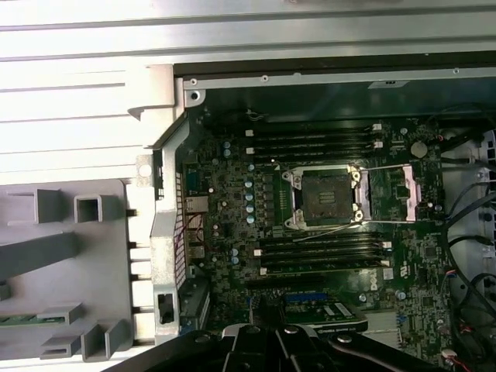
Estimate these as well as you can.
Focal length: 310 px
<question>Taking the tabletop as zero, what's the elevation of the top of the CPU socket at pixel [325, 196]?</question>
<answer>2.5 cm.</answer>
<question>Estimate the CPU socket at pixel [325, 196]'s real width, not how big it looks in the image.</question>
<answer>8.7 cm.</answer>
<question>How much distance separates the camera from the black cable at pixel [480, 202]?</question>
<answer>30.8 cm.</answer>
